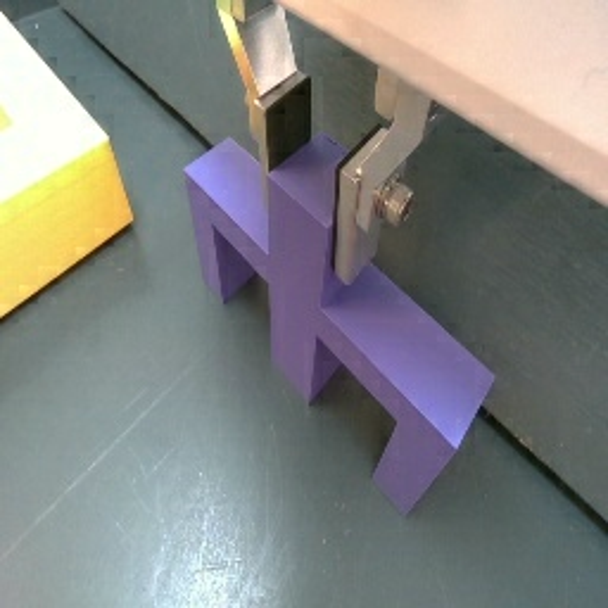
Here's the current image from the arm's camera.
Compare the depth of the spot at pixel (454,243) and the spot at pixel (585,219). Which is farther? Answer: The spot at pixel (454,243)
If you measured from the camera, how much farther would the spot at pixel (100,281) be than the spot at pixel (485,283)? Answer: Roughly 1.7 inches
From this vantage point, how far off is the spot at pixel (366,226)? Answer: Roughly 4.7 inches
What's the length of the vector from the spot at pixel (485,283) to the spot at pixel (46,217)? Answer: Roughly 9.7 inches
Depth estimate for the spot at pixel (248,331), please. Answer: Roughly 8.8 inches
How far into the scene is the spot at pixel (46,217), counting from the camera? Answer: Roughly 8.3 inches
